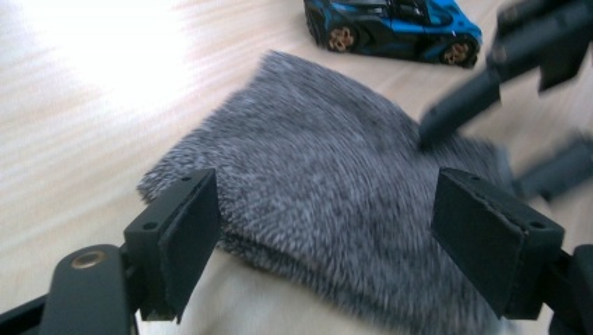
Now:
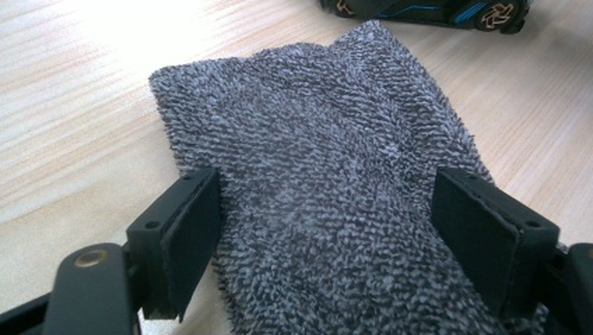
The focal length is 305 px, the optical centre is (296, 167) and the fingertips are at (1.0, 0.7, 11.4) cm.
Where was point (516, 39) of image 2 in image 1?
[472, 72]
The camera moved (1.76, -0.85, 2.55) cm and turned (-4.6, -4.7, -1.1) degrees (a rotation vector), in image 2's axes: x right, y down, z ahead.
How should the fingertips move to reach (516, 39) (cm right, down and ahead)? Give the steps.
Match in image 1: (472, 72)
Lens distortion: small
Corrected for the turn = (472, 72) rotated by (4.6, 4.7, 1.1) degrees = (515, 42)
Shift in y = 42 - 39 = 3 px, too small to triangulate
Depth ≈ 19.2 cm
Right of the camera ≈ 14.0 cm
Down from the camera ≈ -8.2 cm
Offset = (right, down, depth) - fingertips = (14.0, -8.2, 19.2) - (1.0, 0.7, 11.4) = (13.0, -8.9, 7.8) cm
Would closing now pinch that exact spot? no
